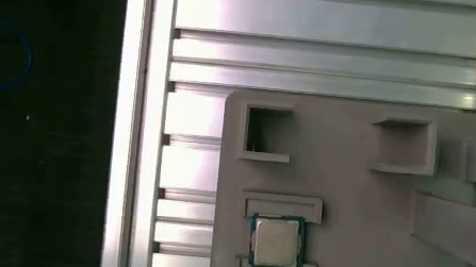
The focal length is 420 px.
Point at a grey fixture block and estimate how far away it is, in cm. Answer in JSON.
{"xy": [306, 207], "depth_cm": 29.6}
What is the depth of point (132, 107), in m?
0.311
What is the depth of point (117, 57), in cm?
115.9
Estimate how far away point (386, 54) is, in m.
0.318
